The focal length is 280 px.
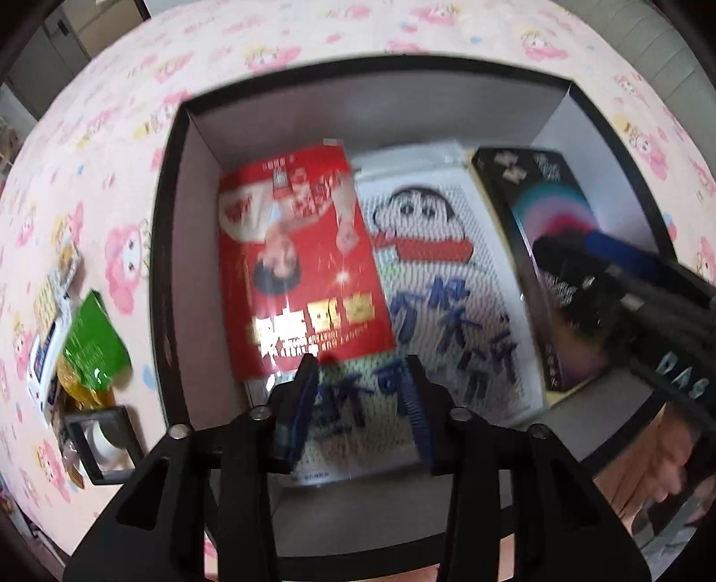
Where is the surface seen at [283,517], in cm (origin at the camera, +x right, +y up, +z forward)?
(-3.9, -11.9, 10.5)

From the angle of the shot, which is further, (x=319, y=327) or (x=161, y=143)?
(x=161, y=143)

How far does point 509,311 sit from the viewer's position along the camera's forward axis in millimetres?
162

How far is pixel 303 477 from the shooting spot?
5.62 inches

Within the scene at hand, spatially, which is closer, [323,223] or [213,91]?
[213,91]

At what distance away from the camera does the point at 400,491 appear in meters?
0.118

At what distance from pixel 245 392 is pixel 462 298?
148 millimetres

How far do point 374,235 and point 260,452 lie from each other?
0.138 m

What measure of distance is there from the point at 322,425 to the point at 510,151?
25.0 centimetres

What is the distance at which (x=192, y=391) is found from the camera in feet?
0.340

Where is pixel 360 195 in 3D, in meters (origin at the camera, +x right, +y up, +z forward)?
(0.002, 0.064, 0.176)

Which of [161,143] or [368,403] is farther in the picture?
[161,143]

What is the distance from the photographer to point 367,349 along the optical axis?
158mm

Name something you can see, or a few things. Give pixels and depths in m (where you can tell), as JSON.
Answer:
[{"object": "red packet", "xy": [300, 260], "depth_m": 0.168}, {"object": "small black square case", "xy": [103, 443]}, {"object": "white cartoon-print pack", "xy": [448, 287], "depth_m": 0.164}, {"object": "green packet", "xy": [96, 340]}]

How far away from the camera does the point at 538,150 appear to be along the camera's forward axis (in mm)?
184

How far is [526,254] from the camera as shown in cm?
16.3

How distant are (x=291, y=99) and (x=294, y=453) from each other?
0.584 feet

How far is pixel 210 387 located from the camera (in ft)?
0.395
